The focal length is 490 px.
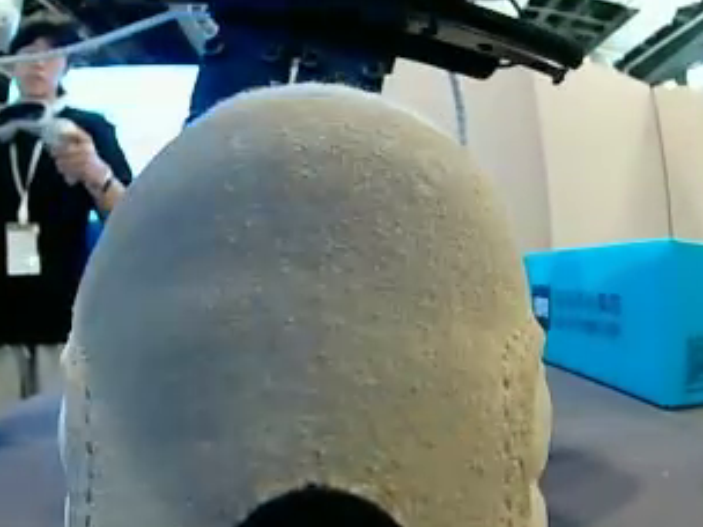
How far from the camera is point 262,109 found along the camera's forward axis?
68 millimetres

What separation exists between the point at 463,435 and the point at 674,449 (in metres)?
0.282

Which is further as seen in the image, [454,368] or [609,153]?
[609,153]

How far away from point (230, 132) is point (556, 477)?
0.242 m

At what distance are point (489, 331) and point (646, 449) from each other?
26.9 cm

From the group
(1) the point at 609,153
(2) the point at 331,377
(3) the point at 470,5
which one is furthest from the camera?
(1) the point at 609,153

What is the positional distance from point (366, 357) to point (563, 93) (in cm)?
210.8

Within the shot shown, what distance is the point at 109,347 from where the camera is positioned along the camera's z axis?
6.3cm

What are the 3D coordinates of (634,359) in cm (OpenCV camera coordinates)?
(25.9, 7.2, 38.5)

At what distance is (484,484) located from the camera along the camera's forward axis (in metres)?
0.058

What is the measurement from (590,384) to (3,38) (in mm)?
685

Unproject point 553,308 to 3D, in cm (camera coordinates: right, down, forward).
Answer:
(24.6, 4.5, 55.8)

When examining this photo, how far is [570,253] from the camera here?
20.44 inches

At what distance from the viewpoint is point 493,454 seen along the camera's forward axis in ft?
0.197

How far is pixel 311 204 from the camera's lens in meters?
0.064

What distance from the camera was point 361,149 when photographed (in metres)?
0.067

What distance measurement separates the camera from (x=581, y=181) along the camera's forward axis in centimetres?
182.7

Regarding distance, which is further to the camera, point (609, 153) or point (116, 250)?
point (609, 153)

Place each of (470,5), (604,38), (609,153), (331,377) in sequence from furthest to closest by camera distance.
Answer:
(604,38) → (609,153) → (470,5) → (331,377)

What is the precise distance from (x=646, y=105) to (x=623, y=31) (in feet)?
10.994

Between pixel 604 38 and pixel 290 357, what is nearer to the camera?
pixel 290 357

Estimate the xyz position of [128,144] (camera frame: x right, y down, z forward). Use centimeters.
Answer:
(-84.9, -50.7, 174.0)

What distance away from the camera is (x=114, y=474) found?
0.056 m
